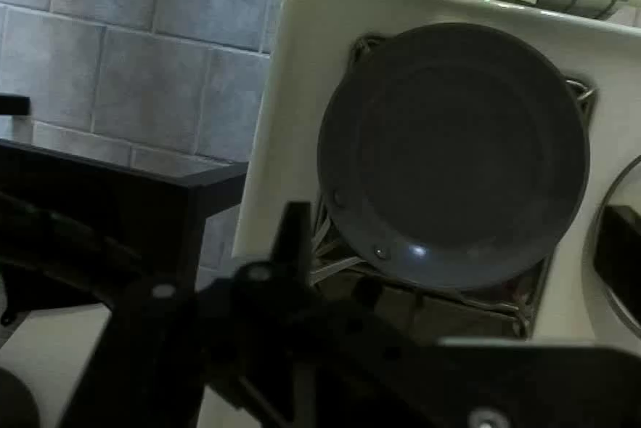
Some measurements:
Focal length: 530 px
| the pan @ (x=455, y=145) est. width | 20.9 centimetres |
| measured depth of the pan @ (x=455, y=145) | 45.2 centimetres |
